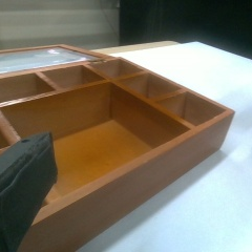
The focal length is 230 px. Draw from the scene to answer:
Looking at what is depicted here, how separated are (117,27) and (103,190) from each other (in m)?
1.839

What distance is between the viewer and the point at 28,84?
0.272m

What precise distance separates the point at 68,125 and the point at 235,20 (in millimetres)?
1081

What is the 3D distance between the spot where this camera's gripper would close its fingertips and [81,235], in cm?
8.7

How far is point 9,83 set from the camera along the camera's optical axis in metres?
0.258

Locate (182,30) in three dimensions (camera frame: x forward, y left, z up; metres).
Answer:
(1.313, -0.329, 0.555)

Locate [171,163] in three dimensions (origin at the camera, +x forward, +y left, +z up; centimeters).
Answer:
(18.9, -3.8, -3.1)

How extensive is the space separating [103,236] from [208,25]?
1.245 metres

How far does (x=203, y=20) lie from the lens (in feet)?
3.863

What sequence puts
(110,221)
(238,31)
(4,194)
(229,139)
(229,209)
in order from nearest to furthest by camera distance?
(4,194), (110,221), (229,209), (229,139), (238,31)

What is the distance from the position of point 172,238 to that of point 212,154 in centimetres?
11.7

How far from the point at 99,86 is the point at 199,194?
155 millimetres

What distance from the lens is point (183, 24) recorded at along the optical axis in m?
1.293

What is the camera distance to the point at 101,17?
5.454 feet

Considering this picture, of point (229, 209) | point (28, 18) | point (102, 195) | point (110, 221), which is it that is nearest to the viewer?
point (102, 195)

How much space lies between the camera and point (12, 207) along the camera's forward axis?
0.213 ft

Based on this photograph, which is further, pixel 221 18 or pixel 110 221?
pixel 221 18

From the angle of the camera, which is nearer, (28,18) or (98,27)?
(28,18)

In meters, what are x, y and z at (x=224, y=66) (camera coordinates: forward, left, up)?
(0.516, -0.228, 0.138)

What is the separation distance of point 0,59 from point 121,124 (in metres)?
0.237

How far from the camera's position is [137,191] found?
172 mm

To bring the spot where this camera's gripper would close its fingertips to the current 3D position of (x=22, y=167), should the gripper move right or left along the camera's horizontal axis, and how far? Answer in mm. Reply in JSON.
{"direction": "left", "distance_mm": 47}

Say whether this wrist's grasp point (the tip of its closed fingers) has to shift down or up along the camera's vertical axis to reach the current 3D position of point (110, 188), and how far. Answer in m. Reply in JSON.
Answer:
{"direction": "down", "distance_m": 0.032}

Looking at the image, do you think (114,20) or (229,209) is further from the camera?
(114,20)

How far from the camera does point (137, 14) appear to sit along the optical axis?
1.570 metres

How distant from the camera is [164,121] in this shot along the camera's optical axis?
22.0 centimetres

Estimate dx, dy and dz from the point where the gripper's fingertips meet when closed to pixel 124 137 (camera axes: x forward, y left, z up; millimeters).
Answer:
(148, 17, -6)
